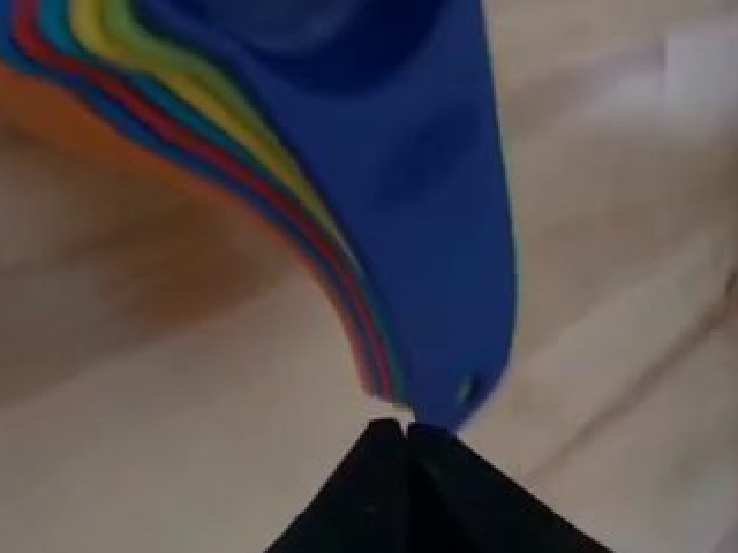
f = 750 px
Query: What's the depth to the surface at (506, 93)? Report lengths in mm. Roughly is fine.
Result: ~244 millimetres.
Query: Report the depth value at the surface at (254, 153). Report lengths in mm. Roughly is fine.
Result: ~106 millimetres.
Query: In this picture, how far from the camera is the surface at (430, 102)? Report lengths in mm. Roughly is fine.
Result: ~117 millimetres.
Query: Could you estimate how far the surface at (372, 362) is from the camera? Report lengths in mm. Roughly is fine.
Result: ~133 millimetres.
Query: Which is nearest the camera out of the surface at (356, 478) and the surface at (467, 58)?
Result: The surface at (356, 478).
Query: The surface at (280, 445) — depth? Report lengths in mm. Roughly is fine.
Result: ~198 millimetres.
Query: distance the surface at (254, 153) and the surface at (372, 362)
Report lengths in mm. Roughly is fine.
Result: ~46 millimetres.
